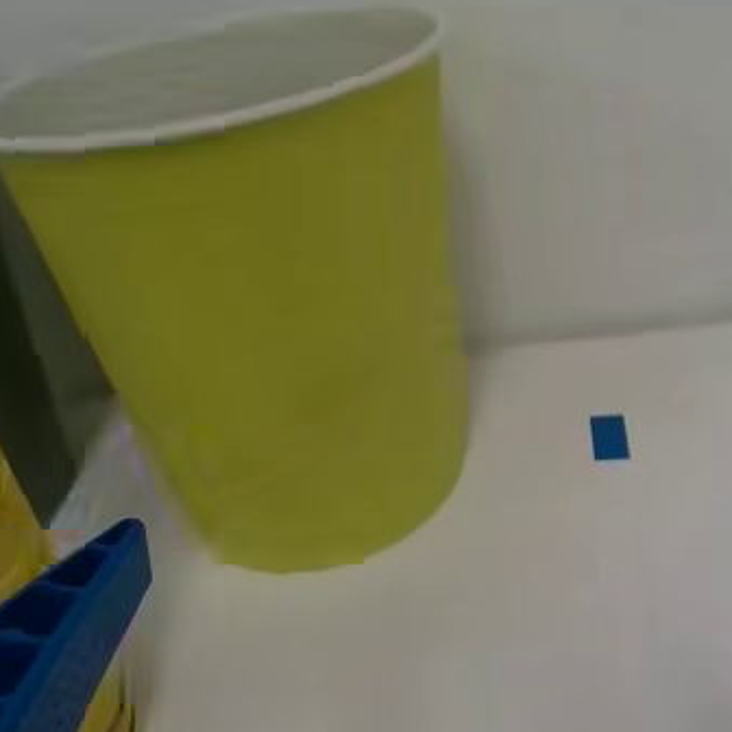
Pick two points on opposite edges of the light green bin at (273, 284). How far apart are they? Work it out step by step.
True size ≈ 27.1 cm
Edges: (196, 32), (240, 564)
Size in the image = √((240 − 196)² + (564 − 32)²) = 534 px
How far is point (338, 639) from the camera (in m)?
0.372
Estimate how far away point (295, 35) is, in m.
0.441
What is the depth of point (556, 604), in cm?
37.2
